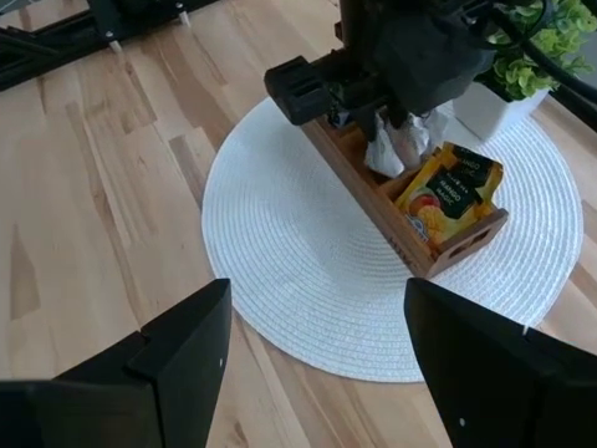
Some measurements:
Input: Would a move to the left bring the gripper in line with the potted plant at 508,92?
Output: No.
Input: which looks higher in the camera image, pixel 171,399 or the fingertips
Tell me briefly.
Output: In the camera image, the fingertips appear higher than pixel 171,399.
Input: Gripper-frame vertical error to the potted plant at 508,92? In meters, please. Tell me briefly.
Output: The gripper should go 0.040m up.
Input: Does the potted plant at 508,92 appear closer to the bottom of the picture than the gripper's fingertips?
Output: No.
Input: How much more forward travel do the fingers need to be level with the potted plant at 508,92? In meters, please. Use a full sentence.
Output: Along the tool axis, the potted plant at 508,92 sits beyond the tool tip by 0.282m.
